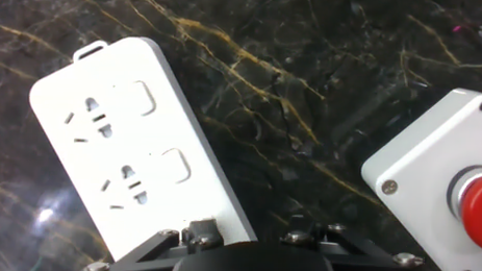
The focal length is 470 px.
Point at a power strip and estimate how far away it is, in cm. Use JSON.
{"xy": [109, 105], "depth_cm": 25.6}
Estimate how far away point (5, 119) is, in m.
0.28
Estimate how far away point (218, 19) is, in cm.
28.2
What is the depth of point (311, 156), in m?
0.29
